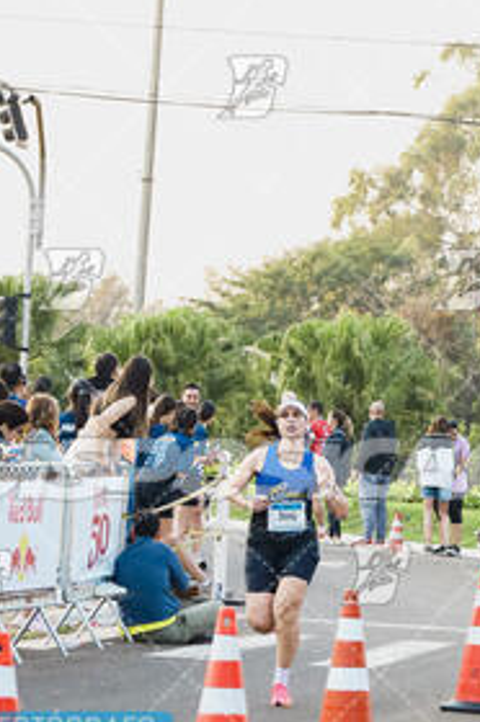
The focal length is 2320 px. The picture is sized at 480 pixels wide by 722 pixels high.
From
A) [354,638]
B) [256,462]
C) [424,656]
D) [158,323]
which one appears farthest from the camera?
[158,323]

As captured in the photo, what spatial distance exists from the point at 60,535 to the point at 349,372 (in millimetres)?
32977

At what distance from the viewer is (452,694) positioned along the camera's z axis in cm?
1454

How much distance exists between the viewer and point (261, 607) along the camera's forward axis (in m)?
13.0

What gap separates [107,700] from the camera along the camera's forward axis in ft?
44.1

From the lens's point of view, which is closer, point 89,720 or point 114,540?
point 89,720

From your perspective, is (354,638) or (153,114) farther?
(153,114)

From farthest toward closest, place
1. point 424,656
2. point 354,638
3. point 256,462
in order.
1. point 424,656
2. point 256,462
3. point 354,638

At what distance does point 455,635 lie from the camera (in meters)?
18.8

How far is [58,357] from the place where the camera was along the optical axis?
47.4 metres

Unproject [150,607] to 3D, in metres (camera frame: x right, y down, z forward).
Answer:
(-0.67, 1.86, 17.53)

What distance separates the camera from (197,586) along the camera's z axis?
19.1m

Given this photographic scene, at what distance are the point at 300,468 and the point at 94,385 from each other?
8560 millimetres

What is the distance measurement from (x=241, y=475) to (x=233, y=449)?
94.9 ft

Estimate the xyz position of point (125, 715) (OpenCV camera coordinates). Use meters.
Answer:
(-0.63, 1.95, 12.73)

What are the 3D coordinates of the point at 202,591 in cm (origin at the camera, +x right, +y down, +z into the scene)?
(-31, 194, 1952)

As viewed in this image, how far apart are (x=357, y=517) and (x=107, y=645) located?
81.7 ft

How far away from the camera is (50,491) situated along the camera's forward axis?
16.3 m

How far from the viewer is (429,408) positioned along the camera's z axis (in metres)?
50.5

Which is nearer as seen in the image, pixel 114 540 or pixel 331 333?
pixel 114 540

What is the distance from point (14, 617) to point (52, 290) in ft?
102

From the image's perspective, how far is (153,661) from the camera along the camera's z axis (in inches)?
625

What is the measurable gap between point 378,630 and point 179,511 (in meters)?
1.94
